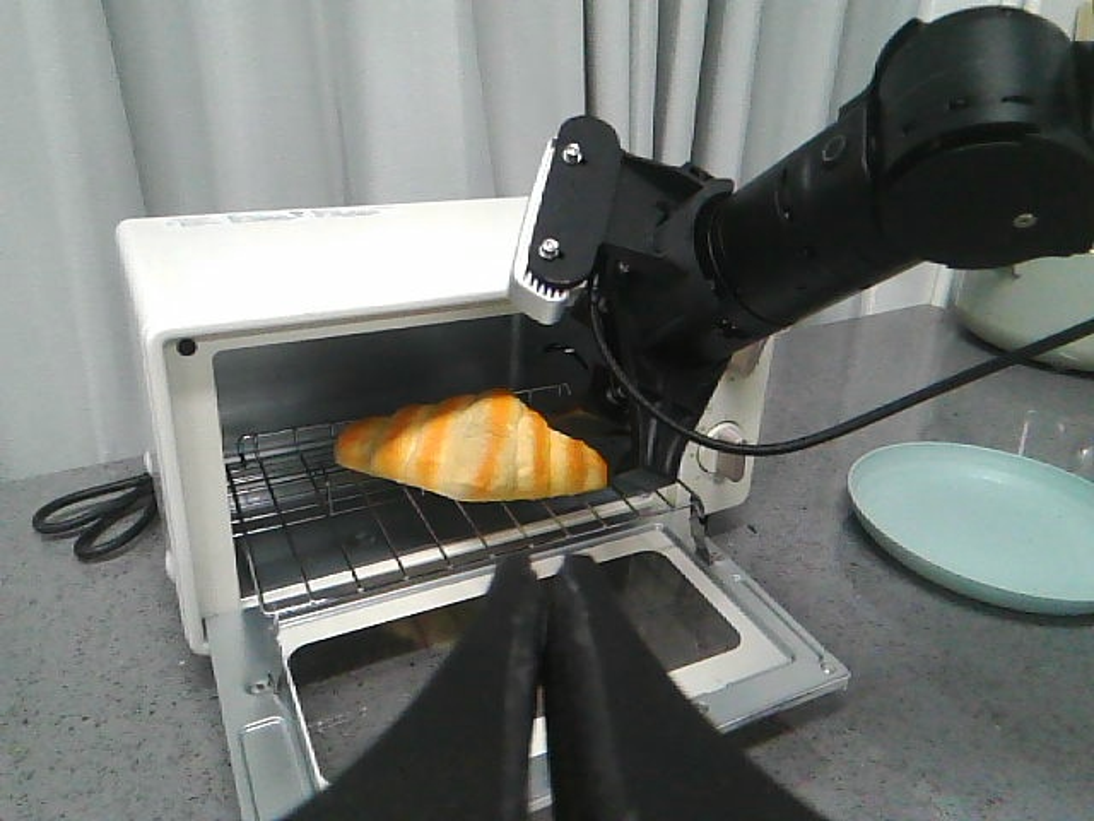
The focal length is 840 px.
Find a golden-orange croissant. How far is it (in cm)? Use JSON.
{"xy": [469, 448], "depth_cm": 45.6}
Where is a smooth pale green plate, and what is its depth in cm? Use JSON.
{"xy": [988, 522], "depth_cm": 61.6}
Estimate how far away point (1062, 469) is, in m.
0.70
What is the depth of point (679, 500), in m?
0.53
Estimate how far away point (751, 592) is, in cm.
48.3
